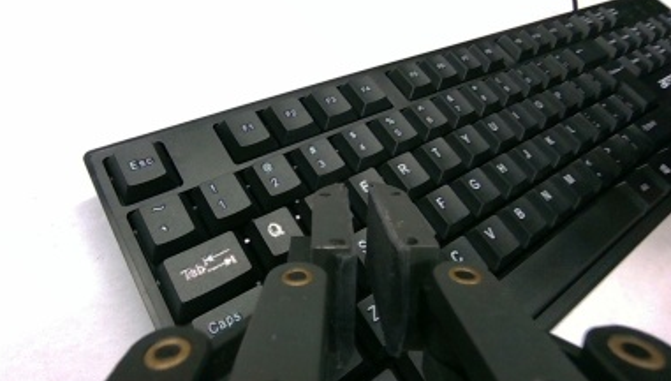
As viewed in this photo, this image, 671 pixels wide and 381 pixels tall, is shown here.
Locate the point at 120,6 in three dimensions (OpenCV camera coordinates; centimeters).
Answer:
(-10.7, -9.2, 18.4)

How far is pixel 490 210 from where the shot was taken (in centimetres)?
14.9

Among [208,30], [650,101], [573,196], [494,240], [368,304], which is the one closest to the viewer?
[368,304]

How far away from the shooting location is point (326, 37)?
21.1 centimetres

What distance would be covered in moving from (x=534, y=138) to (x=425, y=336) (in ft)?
0.44

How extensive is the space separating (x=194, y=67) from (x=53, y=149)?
0.224 ft

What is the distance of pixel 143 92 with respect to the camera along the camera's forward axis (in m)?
0.16

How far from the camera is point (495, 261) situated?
13.4 cm

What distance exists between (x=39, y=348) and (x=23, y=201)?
0.05 m

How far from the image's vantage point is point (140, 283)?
10.4cm

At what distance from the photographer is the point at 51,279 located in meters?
0.11

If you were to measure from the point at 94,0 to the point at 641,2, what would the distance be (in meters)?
0.38

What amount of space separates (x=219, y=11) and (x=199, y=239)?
14.1 centimetres

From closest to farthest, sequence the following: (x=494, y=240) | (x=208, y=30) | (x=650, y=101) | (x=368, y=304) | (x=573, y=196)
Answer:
(x=368, y=304), (x=494, y=240), (x=573, y=196), (x=208, y=30), (x=650, y=101)

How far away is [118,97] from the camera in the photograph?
0.506ft

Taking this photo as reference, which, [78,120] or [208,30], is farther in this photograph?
[208,30]

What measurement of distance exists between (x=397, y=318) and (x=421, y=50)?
18.9 cm

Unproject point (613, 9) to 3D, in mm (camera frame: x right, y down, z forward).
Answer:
(195, -127, 270)

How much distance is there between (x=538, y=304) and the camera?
131mm

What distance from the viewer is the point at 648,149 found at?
19.5 cm

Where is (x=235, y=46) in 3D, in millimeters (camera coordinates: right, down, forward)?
(-50, -72, 189)

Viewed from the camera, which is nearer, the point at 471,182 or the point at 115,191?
the point at 115,191

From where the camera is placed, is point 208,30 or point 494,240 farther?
point 208,30
